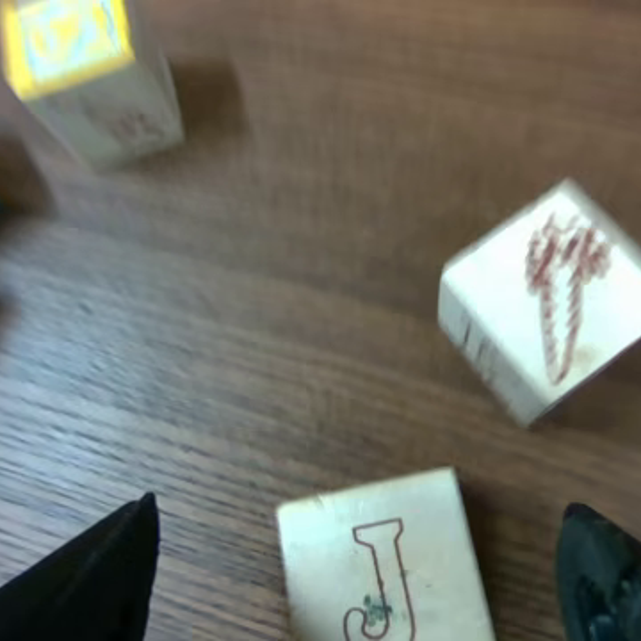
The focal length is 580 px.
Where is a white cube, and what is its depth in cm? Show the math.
Position in the image: (554, 292)
Edges: (498, 228), (604, 364)
Span in pixels = √((604 - 498)² + (364 - 228)²) = 172 px
True span ≈ 3.0 cm
Depth = focal length × true span / span in pixels = 580 × 3.0 / 172 = 10.1 cm
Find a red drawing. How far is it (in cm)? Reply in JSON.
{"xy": [376, 535], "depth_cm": 9.1}
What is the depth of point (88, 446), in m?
0.132
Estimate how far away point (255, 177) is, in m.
0.150
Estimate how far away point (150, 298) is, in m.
0.142
